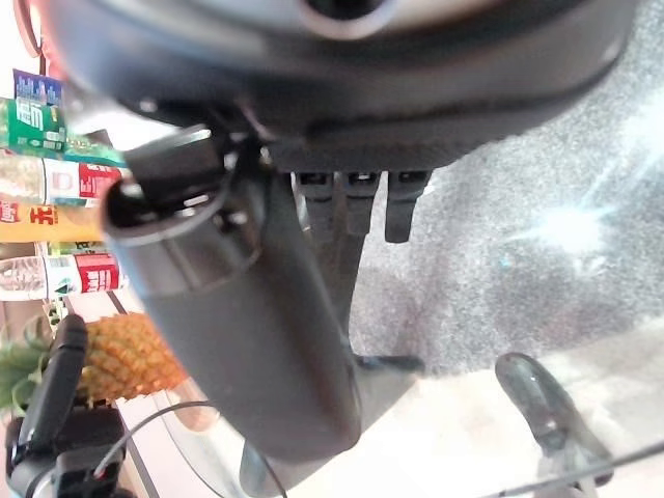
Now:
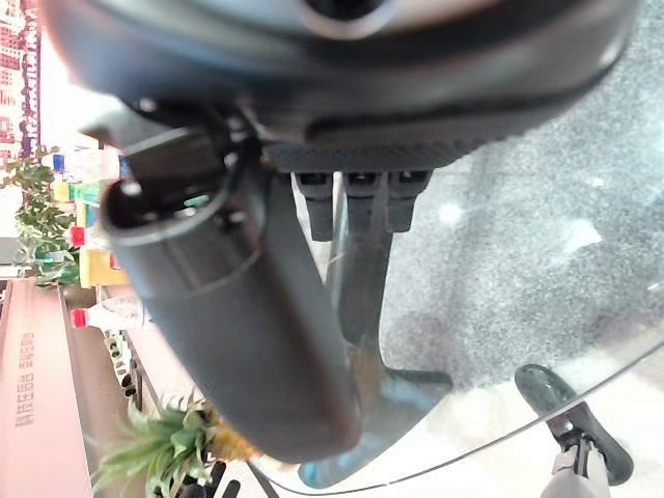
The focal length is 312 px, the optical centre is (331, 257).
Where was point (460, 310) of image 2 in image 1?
[440, 290]
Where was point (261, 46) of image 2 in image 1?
on the gripper
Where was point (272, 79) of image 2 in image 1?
on the gripper
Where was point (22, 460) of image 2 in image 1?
out of view
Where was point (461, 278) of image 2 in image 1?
[444, 254]
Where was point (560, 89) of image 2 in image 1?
on the gripper
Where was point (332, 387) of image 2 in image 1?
on the gripper
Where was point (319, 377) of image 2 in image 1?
on the gripper
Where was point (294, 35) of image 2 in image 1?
on the gripper
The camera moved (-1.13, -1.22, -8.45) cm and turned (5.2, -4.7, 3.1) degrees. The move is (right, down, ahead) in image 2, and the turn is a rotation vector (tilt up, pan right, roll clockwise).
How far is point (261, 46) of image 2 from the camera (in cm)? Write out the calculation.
Match in image 1: it moves with the camera, so can't triangulate
Depth ≈ 4.2 cm
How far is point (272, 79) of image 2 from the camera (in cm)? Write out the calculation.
Match in image 1: it moves with the camera, so can't triangulate
Depth ≈ 4.6 cm
